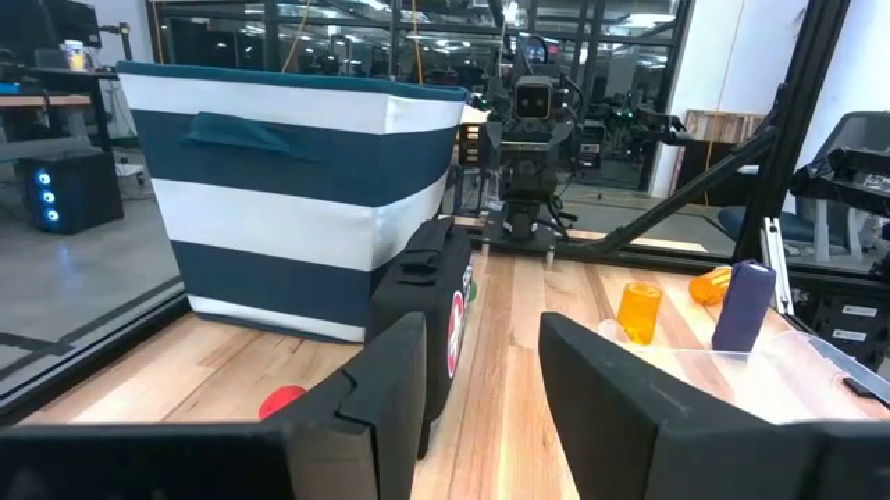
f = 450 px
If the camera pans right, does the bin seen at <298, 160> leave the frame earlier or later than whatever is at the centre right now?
earlier

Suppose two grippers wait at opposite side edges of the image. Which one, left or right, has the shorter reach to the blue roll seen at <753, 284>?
right

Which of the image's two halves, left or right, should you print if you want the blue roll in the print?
right

